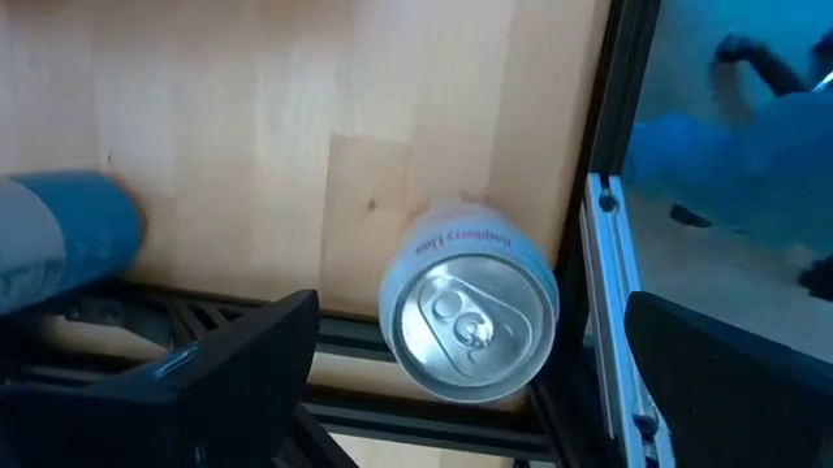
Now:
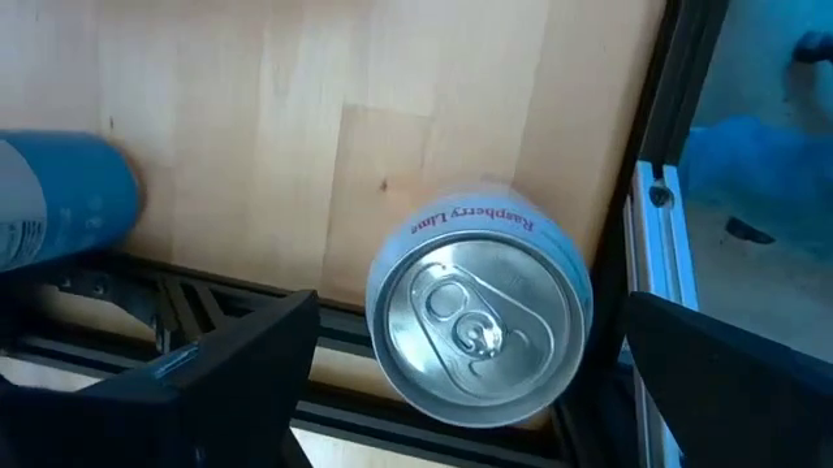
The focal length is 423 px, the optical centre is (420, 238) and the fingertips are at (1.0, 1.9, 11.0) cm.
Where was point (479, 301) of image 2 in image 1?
[473, 303]
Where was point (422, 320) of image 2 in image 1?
[429, 321]
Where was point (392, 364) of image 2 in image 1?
[405, 358]
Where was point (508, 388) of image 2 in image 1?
[497, 370]
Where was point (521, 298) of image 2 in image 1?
[505, 299]
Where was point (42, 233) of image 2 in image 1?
[62, 265]
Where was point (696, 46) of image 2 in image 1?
[632, 66]
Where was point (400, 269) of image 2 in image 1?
[410, 284]
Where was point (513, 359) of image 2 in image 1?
[501, 347]
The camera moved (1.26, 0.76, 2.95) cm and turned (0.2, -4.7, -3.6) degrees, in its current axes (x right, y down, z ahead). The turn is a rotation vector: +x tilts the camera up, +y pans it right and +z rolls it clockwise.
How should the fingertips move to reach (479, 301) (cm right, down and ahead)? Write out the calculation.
In image 1: (473, 303)
Lens distortion: small
Corrected for the turn = (473, 303) rotated by (-0.2, 4.7, 3.6) degrees = (504, 310)
Disparity in x = 504 − 479 = 25 px
Pixels from centre = 504 − 420 = 84 px
Depth = (focal length × move right − pixels from centre × move ahead) ÷ disparity = (423 × 1.26 − 84 × 2.95) ÷ 25 = (532.98 − 247.8) ÷ 25 = 285.18 ÷ 25 = 11.4 cm
Right of the camera = (x − centre x) × depth ÷ focal length = (479 − 420) × 11.4 ÷ 423 = 1.6 cm
Down from the camera = (y − centre y) × depth ÷ focal length = (301 − 238) × 11.4 ÷ 423 = 1.7 cm
From the fingertips = (right, down, depth) − fingertips = (1.6, 1.7, 11.4) − (1.0, 1.9, 11.0) = (0.6, -0.2, 0.4) cm
Between the fingers? yes
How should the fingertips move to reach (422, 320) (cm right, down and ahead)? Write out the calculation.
In image 1: (429, 321)
Lens distortion: small
Corrected for the turn = (429, 321) rotated by (-0.2, 4.7, 3.6) degrees = (459, 324)
Disparity in x = 459 − 422 = 37 px
Pixels from centre = 459 − 420 = 39 px
Depth = (focal length × move right − pixels from centre × move ahead) ÷ disparity = (423 × 1.26 − 39 × 2.95) ÷ 37 = (532.98 − 115.05) ÷ 37 = 417.93 ÷ 37 = 11.3 cm
Right of the camera = (x − centre x) × depth ÷ focal length = (422 − 420) × 11.3 ÷ 423 = 0.1 cm
Down from the camera = (y − centre y) × depth ÷ focal length = (320 − 238) × 11.3 ÷ 423 = 2.2 cm
From the fingertips = (right, down, depth) − fingertips = (0.1, 2.2, 11.3) − (1.0, 1.9, 11.0) = (-0.9, 0.3, 0.3) cm
Between the fingers? yes
